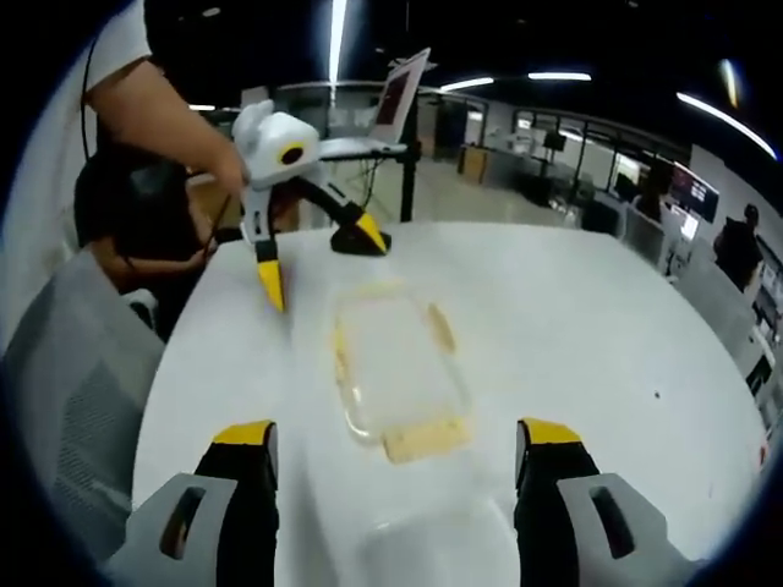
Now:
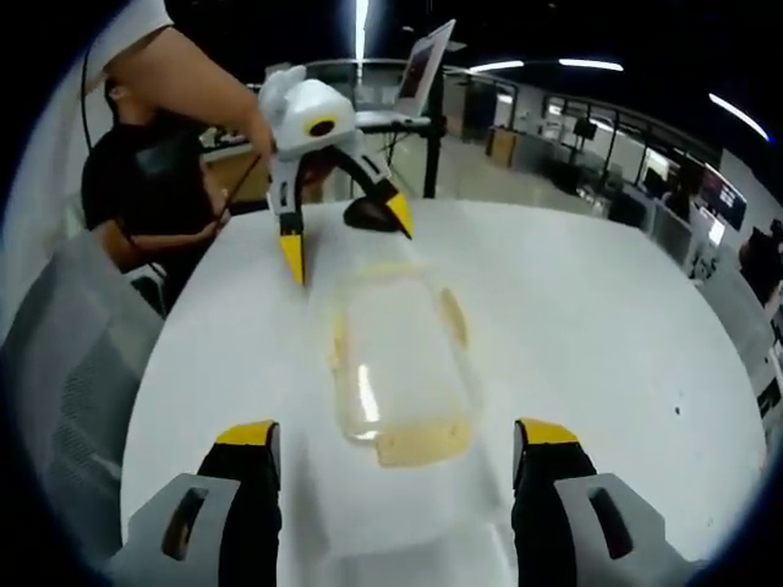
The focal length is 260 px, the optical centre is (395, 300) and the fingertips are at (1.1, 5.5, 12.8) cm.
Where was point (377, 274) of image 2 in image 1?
[366, 294]
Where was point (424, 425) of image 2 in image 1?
[425, 422]
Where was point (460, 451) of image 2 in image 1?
[460, 442]
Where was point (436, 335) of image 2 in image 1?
[426, 345]
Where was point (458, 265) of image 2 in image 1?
[440, 283]
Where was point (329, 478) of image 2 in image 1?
[333, 476]
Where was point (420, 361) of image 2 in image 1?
[413, 368]
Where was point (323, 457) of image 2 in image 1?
[325, 458]
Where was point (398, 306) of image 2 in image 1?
[388, 322]
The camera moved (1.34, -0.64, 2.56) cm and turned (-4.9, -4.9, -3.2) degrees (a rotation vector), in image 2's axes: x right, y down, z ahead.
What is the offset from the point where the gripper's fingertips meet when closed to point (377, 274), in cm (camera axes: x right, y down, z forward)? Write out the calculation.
Same point in image 1: (366, 294)
Lens distortion: small
Corrected for the turn = (366, 294) rotated by (4.9, 4.9, 3.2) degrees = (389, 271)
Disparity in x = 389 - 377 = 12 px
Pixels from centre = 389 - 395 = -6 px
Depth = (focal length · move right - pixels from centre · move ahead) / disparity = (260 · 1.34 - (-6) · 2.56) / 12 = (348.4 - (-15.36)) / 12 = 363.76 / 12 = 30.3 cm
Right of the camera = (x - centre x) · depth / focal length = (377 - 395) · 30.3 / 260 = -2.1 cm
Down from the camera = (y - centre y) · depth / focal length = (274 - 300) · 30.3 / 260 = -3.0 cm
Offset = (right, down, depth) - fingertips = (-2.1, -3.0, 30.3) - (1.1, 5.5, 12.8) = (-3.2, -8.5, 17.5) cm
Between the fingers? no
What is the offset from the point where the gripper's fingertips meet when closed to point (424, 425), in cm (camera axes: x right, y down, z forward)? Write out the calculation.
Same point in image 1: (425, 422)
Lens distortion: small
Corrected for the turn = (425, 422) rotated by (4.9, 4.9, 3.2) degrees = (440, 399)
Disparity in y = 399 - 425 = -26 px
Pixels from centre = 399 - 300 = 99 px
Depth = (focal length · move down - pixels from centre · move ahead) / disparity = (260 · (-0.64) - 99 · 2.56) / (-26) = (-166.4 - 253.44) / (-26) = -419.84 / (-26) = 16.1 cm
Right of the camera ≈ 2.0 cm
Down from the camera ≈ 8.4 cm
Offset = (right, down, depth) - fingertips = (2.0, 8.4, 16.1) - (1.1, 5.5, 12.8) = (0.9, 2.9, 3.3) cm
Between the fingers? no
